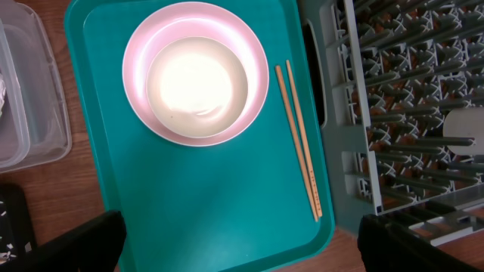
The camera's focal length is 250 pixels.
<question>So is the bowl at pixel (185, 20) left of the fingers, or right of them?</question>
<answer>left</answer>
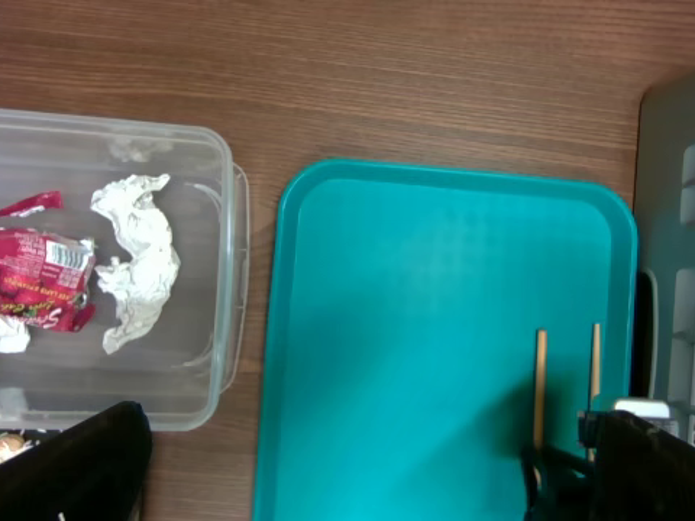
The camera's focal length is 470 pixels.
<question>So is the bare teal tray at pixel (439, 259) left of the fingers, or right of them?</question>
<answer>right</answer>
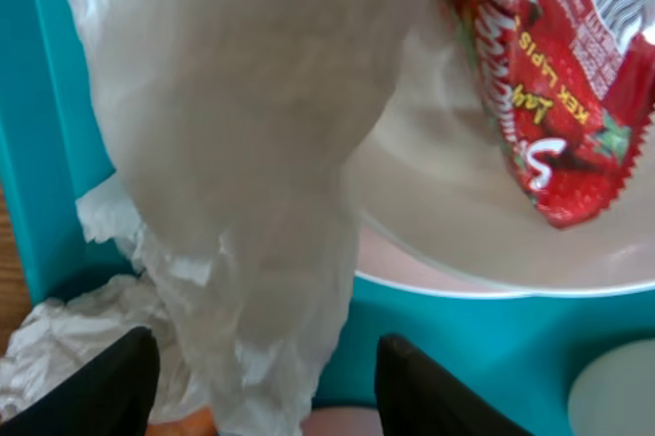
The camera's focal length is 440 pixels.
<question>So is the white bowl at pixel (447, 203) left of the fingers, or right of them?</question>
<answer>right</answer>
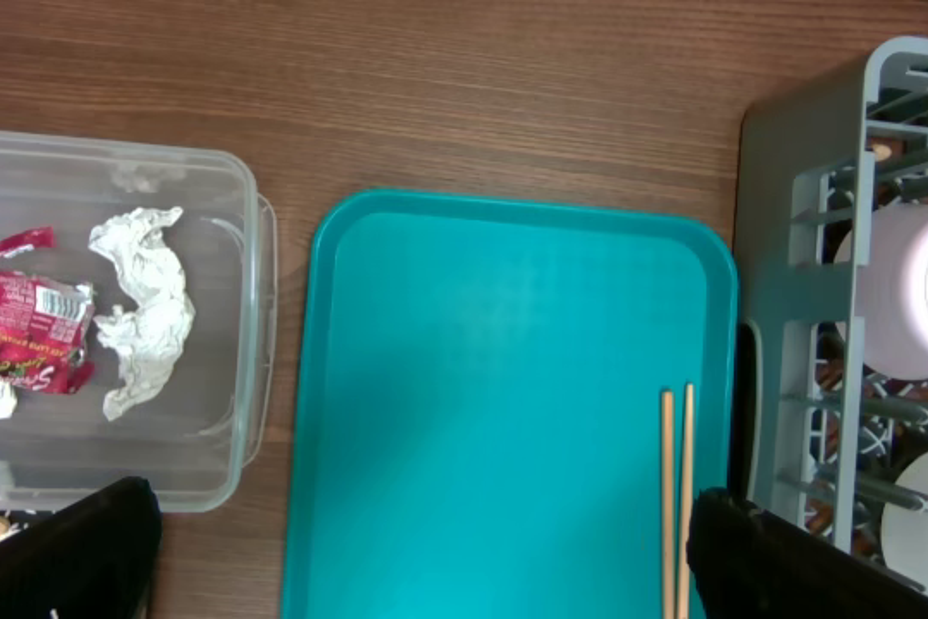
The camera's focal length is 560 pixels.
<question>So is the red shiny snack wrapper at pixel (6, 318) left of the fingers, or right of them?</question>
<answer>left</answer>
